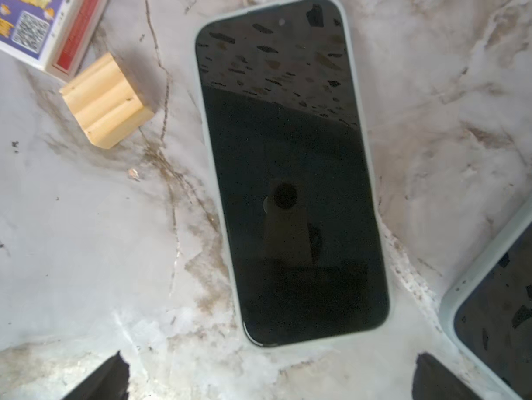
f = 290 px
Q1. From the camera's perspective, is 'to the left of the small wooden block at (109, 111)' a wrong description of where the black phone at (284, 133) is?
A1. yes

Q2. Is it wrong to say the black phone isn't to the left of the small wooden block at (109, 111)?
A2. no

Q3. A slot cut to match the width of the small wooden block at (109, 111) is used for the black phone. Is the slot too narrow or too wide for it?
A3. too narrow

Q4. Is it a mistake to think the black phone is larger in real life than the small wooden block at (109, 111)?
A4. no

